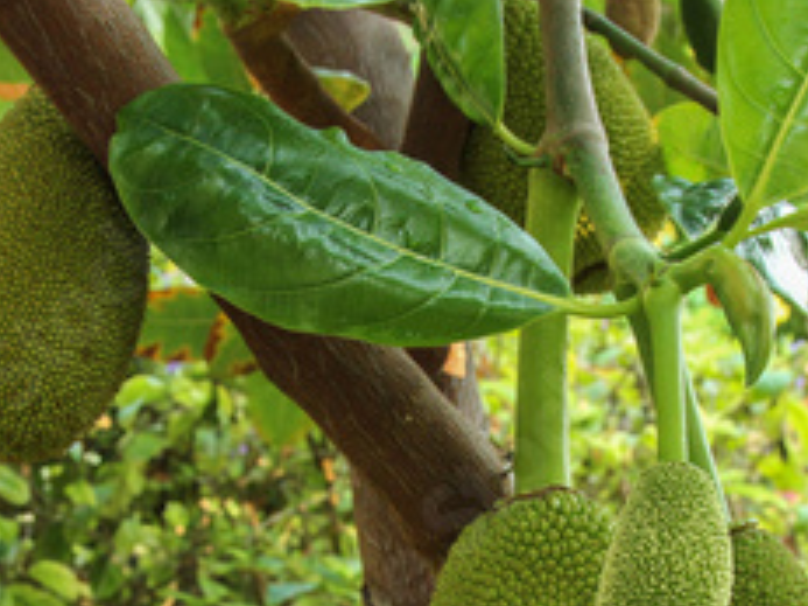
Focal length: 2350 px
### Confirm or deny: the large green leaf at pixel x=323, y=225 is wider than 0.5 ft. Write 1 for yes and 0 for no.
0

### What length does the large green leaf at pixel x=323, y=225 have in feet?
0.8 ft end to end.

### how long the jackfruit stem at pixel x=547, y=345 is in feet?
Looks like 0.6 ft.

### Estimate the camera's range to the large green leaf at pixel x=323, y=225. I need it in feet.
Approximately 3.9 ft.

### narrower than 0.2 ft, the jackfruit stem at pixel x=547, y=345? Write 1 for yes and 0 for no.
1

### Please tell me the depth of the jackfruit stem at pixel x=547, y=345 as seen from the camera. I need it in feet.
The camera is 4.3 ft from the jackfruit stem at pixel x=547, y=345.

